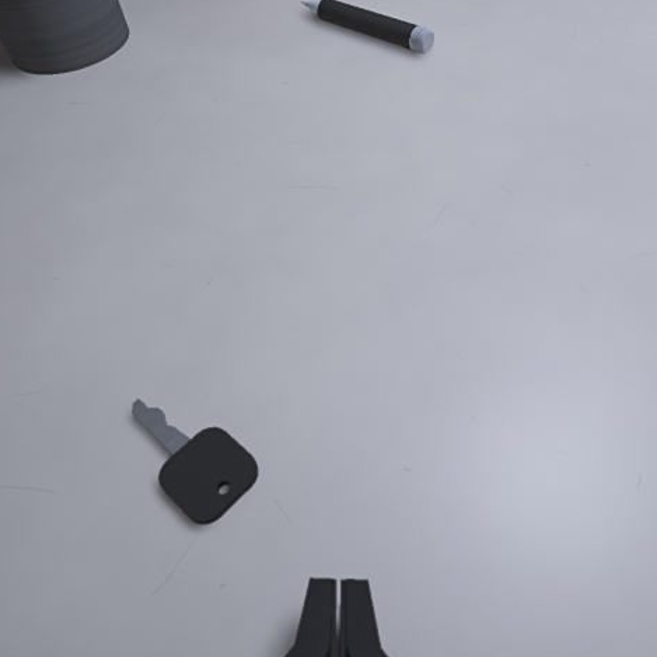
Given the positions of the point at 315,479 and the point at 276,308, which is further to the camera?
the point at 276,308

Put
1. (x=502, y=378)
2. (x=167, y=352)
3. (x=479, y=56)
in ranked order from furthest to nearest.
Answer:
(x=479, y=56), (x=167, y=352), (x=502, y=378)

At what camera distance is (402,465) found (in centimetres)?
17.2

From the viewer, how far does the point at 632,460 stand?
0.166 metres

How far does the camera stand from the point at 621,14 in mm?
324

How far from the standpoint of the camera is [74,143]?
296mm

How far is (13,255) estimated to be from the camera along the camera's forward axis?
0.247 meters

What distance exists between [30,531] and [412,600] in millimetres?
115

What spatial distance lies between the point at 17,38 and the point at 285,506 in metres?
0.319

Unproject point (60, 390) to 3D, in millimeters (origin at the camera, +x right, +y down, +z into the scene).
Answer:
(-95, 22, 201)

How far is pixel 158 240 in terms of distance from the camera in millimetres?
244

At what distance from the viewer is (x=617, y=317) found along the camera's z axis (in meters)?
0.197

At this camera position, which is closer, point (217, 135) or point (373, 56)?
point (217, 135)

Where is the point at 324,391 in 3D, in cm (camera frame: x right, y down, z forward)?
(-0.1, 2.1, 19.0)

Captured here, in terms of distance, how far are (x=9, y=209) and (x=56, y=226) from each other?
0.102 feet

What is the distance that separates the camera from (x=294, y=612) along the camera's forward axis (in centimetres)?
14.9

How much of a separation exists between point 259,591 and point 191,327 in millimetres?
100
